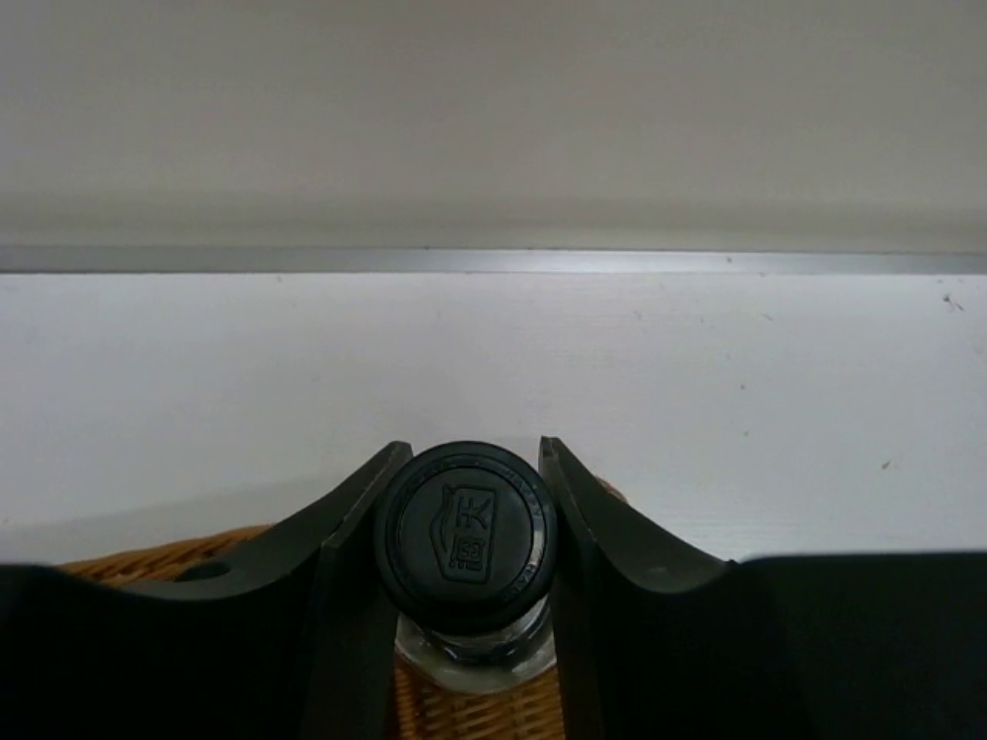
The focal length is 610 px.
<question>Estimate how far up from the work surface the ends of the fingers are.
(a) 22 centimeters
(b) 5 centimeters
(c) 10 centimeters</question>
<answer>a</answer>
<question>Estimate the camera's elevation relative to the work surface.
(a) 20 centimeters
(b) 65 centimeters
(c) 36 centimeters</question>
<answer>c</answer>
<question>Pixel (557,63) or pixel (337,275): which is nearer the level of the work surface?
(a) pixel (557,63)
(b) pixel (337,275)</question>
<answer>b</answer>
